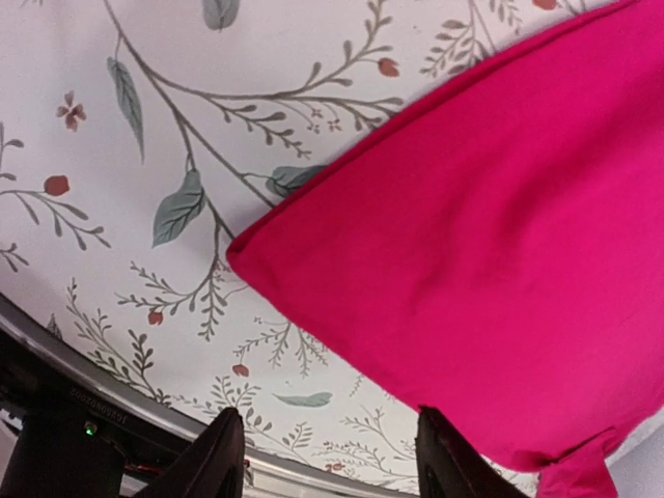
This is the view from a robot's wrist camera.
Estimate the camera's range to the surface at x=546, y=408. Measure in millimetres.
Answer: 217
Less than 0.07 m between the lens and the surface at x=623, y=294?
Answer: No.
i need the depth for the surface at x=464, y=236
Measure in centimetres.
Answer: 12.1
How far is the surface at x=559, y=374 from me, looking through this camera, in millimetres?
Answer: 192
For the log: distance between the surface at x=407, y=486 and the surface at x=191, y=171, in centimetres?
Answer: 30.2
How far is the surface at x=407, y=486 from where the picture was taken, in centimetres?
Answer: 25.5
